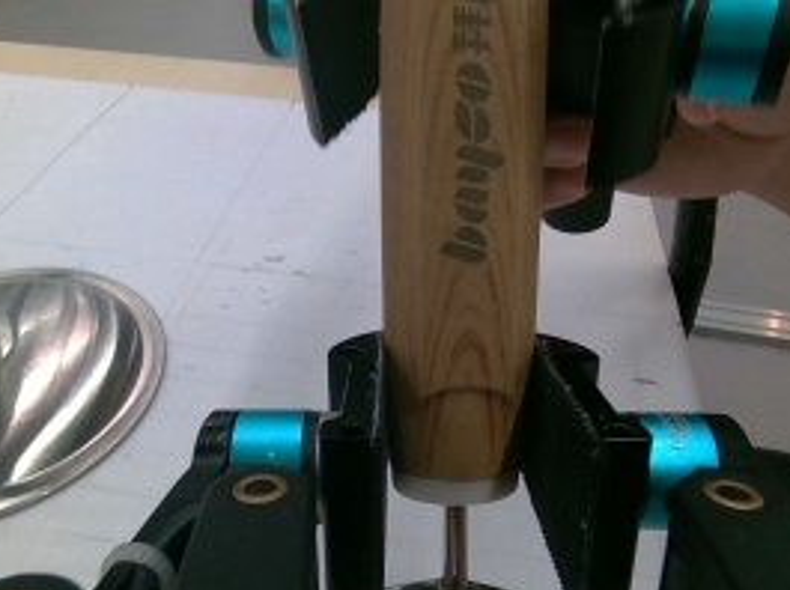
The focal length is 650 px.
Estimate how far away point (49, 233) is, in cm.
35.5
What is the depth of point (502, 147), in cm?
8.0
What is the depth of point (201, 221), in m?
0.367
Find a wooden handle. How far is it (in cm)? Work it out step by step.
Location: (460, 46)
Endpoints: (386, 251), (535, 251)
Apparent size = 535 - 386 = 149 px
Actual size ≈ 1.9 cm
Depth = focal length * actual size / apparent size = 650 * 1.9 / 149 = 8.3 cm
